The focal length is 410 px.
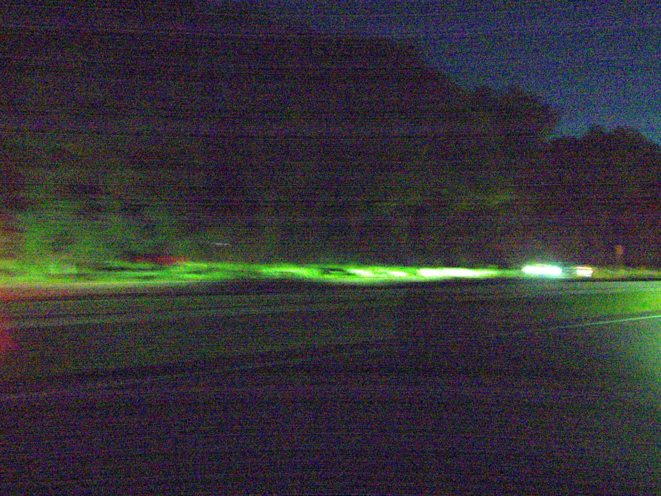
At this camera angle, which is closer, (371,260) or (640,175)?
(371,260)

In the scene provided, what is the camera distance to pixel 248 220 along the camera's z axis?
3007 cm

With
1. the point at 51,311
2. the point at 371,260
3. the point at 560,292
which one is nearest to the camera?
the point at 51,311

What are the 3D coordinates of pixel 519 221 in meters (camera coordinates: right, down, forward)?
(20.37, -2.72, 43.66)

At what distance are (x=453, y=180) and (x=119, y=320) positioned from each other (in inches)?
928

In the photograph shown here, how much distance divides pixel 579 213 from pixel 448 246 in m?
24.0

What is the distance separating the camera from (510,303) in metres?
8.88

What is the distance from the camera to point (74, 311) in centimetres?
509

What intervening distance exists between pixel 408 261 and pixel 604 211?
3173 centimetres

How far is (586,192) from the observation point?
1878 inches

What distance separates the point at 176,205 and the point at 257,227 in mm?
11195

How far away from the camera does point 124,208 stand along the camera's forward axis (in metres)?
24.8

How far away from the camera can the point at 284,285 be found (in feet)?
21.4

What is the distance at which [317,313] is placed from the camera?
290 inches

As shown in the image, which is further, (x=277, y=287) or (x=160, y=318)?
(x=277, y=287)

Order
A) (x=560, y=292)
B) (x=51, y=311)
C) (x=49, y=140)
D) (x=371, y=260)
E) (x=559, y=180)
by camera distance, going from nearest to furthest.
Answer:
(x=51, y=311), (x=560, y=292), (x=49, y=140), (x=371, y=260), (x=559, y=180)

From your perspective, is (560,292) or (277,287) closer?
(277,287)

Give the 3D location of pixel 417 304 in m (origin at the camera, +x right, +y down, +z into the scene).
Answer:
(1.76, 1.09, 8.17)

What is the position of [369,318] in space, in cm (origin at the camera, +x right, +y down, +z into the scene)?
(70, 121, 721)

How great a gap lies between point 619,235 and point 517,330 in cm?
4884

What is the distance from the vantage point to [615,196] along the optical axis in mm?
51275

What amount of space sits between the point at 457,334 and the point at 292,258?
20.6m

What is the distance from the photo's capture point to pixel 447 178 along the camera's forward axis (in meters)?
25.8
